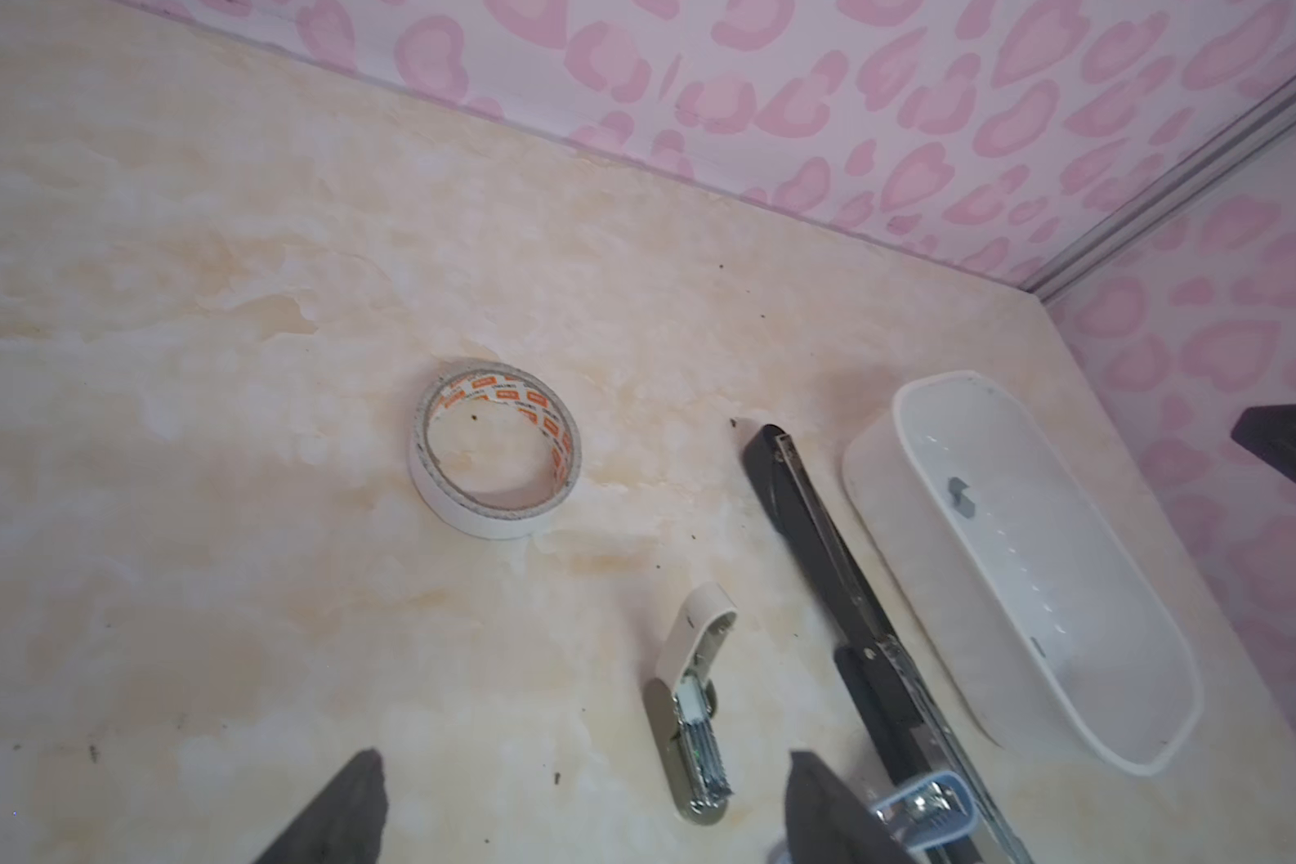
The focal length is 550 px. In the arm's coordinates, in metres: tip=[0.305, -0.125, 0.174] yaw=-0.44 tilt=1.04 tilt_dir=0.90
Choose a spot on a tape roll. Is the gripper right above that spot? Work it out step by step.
Tape roll: pixel (479, 379)
Spot straight below the gripper: (427, 806)
Offset right in the image: about -0.001 m
Offset up in the image: about 0.195 m
Image right, in the arm's axes = (cos(yaw), sin(yaw)) = (cos(-0.44), sin(-0.44)) = (0.905, -0.426)
Image up, in the arm's axes = (-sin(yaw), cos(yaw)) = (0.426, 0.905)
Move = offset right * image right + offset up * image up = -0.001 * (0.905, -0.426) + 0.195 * (0.426, 0.905) = (0.082, 0.177) m
Target = tip + move = (0.305, -0.125) + (0.082, 0.177) = (0.387, 0.052) m
Length of the move = sqrt(0.082^2 + 0.177^2) = 0.195 m
Lined up (within 0.02 m)? 0.195 >= 0.02, so no
